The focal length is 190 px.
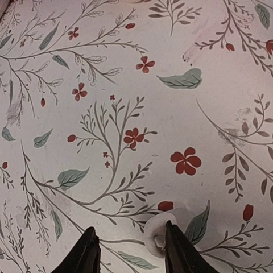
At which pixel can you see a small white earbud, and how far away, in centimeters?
[157, 232], 10.8 centimeters

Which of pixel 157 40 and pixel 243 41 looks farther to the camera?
pixel 157 40

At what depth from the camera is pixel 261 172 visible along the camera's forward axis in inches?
3.61

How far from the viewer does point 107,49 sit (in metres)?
0.137

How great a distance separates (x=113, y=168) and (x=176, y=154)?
0.139 ft

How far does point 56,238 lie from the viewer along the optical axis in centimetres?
13.7

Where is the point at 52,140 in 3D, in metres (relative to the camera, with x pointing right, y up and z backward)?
(-0.068, -0.004, -0.147)

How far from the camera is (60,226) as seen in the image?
0.448 feet

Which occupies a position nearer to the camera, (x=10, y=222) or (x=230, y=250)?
(x=230, y=250)

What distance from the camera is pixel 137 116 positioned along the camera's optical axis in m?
0.122

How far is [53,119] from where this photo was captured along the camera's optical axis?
14.9cm

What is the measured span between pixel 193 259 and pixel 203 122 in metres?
0.073

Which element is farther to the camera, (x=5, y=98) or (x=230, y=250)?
(x=5, y=98)

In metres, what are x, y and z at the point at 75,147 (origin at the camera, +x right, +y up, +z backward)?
(-0.044, -0.009, -0.138)

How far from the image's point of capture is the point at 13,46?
0.640 ft

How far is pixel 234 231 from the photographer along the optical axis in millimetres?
93

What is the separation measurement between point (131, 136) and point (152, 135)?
1.4 cm

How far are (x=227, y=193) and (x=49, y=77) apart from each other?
16.7cm
